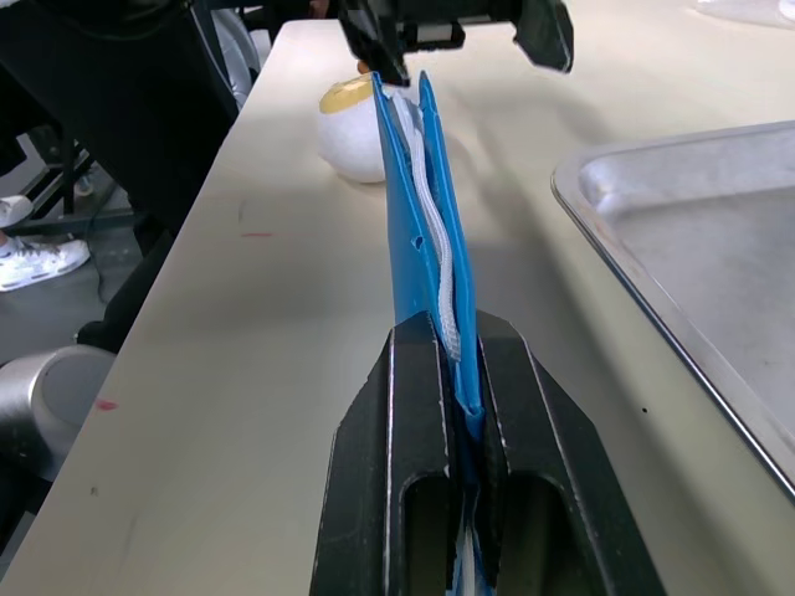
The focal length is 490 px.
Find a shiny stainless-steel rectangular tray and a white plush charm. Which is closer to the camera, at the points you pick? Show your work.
Shiny stainless-steel rectangular tray: at (688, 216), depth ≈ 24.0 cm
White plush charm: at (349, 137), depth ≈ 26.8 cm
Comparison: 24.0 < 26.8
Closer to the camera: shiny stainless-steel rectangular tray
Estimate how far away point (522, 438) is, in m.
0.061
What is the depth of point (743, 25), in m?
0.484
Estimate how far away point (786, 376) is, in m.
0.162
